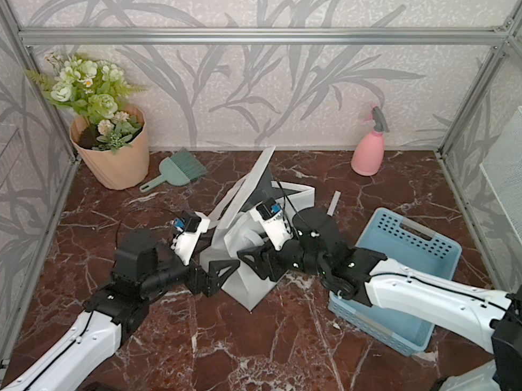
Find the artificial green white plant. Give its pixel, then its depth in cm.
(97, 103), 93.2 cm
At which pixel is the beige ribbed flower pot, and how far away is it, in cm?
(127, 168), 103.7 cm
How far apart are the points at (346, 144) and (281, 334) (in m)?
0.67
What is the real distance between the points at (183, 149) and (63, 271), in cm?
49.1
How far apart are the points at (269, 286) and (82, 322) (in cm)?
45.0
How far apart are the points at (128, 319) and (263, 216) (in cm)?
28.5
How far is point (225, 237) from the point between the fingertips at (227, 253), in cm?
4.3
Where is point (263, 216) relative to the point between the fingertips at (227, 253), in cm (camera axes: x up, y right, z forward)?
7.9, 6.9, -6.3
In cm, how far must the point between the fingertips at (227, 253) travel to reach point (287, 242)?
12.8
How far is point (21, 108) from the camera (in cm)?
101.4
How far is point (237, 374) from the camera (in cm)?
82.0
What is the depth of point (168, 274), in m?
0.69
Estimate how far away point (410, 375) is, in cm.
81.8
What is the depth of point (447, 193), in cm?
114.9
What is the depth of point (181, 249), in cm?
70.6
